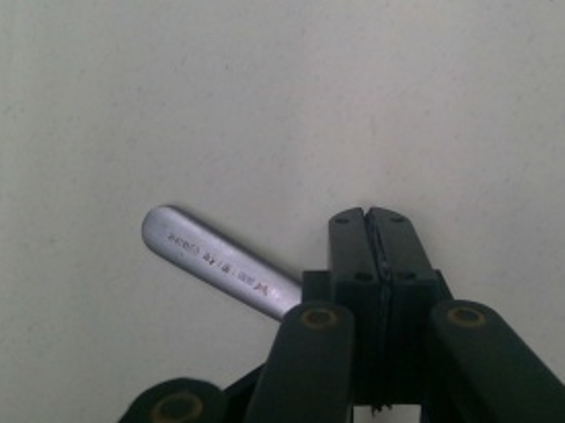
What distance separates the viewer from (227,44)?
119 mm

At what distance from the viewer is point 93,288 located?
12.7cm

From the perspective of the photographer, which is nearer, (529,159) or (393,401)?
(393,401)

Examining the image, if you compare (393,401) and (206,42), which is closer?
(393,401)

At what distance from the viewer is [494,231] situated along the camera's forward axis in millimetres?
102

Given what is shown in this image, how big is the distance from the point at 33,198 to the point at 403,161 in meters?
0.10

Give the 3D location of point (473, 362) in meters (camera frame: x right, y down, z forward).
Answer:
(0.026, 0.021, 0.058)

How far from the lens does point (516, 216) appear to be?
10.1cm

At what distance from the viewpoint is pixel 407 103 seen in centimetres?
10.8

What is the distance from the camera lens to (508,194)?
10.2cm

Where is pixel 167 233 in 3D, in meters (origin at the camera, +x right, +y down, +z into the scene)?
(-0.030, 0.006, 0.121)

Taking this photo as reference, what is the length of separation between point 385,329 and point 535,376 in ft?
0.09

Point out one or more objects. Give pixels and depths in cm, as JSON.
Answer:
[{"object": "fork", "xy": [212, 259], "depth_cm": 11.8}]

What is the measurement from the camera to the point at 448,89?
106 millimetres

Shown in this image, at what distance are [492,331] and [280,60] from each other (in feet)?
0.27

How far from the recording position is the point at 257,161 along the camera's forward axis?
4.60 inches

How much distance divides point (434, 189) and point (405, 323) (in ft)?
0.14

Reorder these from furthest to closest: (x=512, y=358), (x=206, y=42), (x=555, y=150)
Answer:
(x=206, y=42)
(x=555, y=150)
(x=512, y=358)
